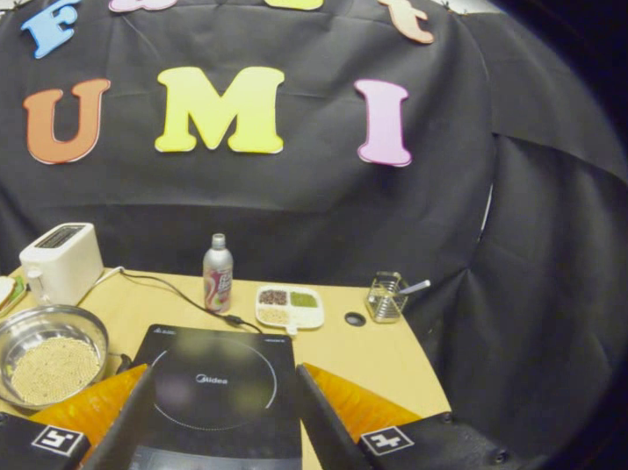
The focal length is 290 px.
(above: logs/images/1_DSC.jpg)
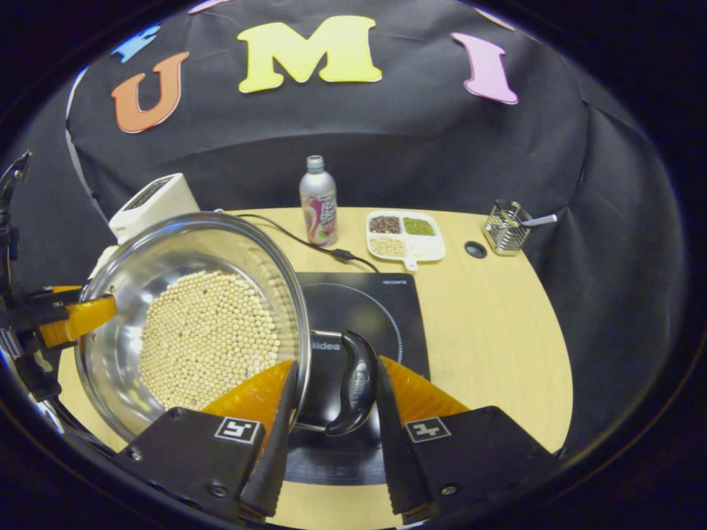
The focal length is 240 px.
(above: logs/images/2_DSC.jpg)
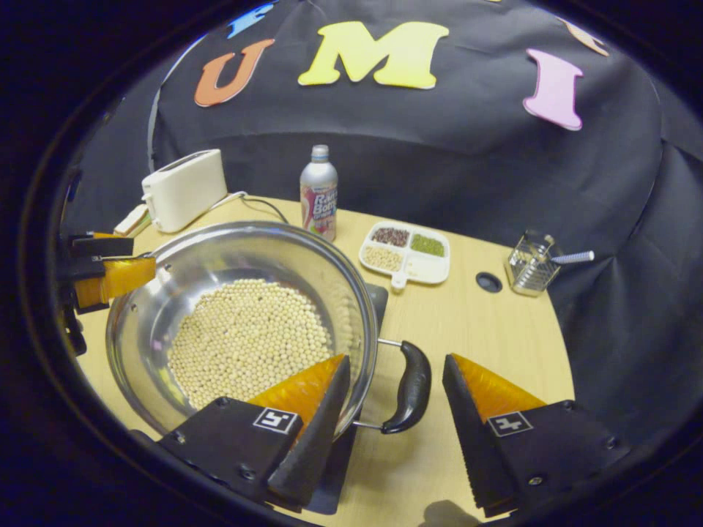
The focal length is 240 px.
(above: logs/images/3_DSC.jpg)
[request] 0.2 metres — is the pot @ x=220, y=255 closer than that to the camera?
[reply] No.
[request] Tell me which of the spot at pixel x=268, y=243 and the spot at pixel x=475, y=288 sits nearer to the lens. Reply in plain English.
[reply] Depth-wise, of the spot at pixel x=268, y=243 and the spot at pixel x=475, y=288, the nearer is the spot at pixel x=268, y=243.
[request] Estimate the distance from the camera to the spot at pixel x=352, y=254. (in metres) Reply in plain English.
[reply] The camera sees the spot at pixel x=352, y=254 at a depth of 0.43 metres.
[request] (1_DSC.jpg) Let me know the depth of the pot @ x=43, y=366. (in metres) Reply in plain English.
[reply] The pot @ x=43, y=366 is at a depth of 0.26 metres.
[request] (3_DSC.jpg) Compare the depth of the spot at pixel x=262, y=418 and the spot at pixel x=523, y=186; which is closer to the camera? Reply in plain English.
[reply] Depth-wise, of the spot at pixel x=262, y=418 and the spot at pixel x=523, y=186, the nearer is the spot at pixel x=262, y=418.
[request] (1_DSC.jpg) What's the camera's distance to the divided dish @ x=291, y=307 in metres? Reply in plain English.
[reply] The distance between the lens and the divided dish @ x=291, y=307 is 0.65 metres.
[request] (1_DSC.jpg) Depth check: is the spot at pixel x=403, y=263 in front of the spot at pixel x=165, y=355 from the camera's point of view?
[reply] No.
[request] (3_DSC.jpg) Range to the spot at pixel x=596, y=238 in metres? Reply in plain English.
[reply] The distance from the camera to the spot at pixel x=596, y=238 is 0.40 metres.
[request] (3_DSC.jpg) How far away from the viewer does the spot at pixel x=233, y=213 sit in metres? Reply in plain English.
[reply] The distance from the camera to the spot at pixel x=233, y=213 is 0.54 metres.
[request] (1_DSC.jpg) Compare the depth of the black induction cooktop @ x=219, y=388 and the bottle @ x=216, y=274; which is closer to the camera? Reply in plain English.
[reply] Measured from the camera, the closer of the black induction cooktop @ x=219, y=388 and the bottle @ x=216, y=274 is the black induction cooktop.
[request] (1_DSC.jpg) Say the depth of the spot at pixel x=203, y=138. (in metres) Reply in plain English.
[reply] In camera coordinates, the spot at pixel x=203, y=138 has a depth of 0.69 metres.
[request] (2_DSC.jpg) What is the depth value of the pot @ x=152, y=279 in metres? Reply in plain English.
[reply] The pot @ x=152, y=279 lies at roughly 0.19 metres from the camera.
